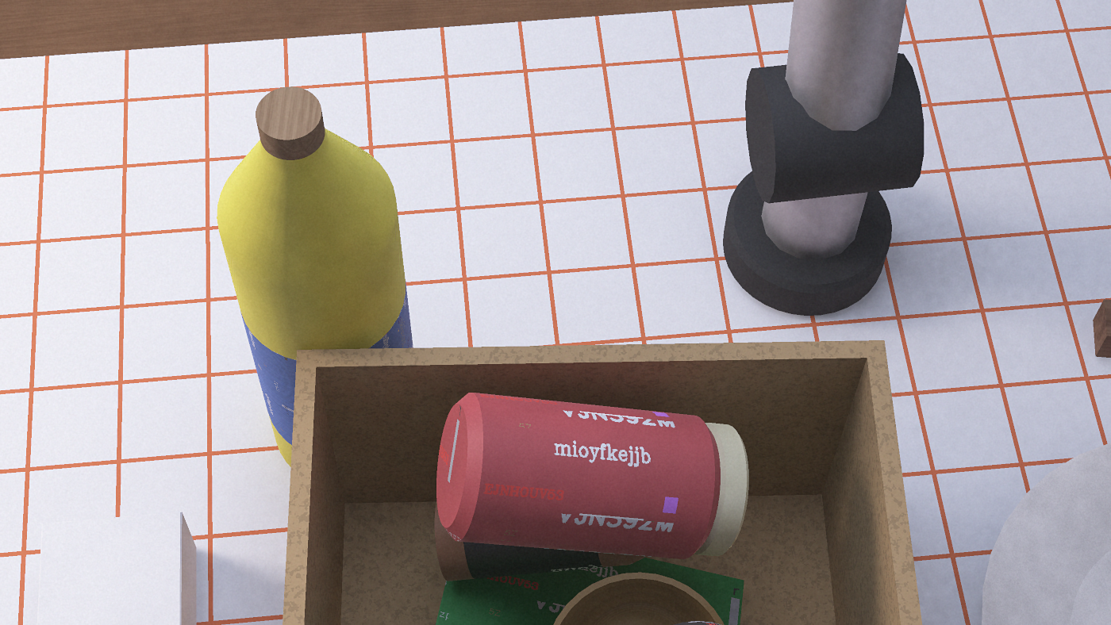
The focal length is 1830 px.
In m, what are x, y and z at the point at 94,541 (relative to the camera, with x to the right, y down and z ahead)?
(-0.253, 0.125, 1.002)

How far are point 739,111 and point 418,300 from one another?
25.5 cm

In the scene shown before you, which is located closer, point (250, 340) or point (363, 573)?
point (250, 340)

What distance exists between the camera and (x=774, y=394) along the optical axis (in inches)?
37.94

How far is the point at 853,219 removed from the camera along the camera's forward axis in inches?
43.11

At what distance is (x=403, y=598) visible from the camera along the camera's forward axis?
1.04 m

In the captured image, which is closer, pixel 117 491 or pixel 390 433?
pixel 390 433

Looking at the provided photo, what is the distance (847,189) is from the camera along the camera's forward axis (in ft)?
3.42

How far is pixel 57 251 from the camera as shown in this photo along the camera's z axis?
115.7 centimetres

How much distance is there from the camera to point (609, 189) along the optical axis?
3.891 feet

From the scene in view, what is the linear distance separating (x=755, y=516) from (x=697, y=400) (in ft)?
0.43

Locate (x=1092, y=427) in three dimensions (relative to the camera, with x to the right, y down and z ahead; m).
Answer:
(0.324, 0.070, 1.103)

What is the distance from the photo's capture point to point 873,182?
1036 mm

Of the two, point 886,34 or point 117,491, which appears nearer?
point 886,34

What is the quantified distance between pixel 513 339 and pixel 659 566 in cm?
18.1

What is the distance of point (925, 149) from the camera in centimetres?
120.5

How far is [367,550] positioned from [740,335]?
0.872 ft
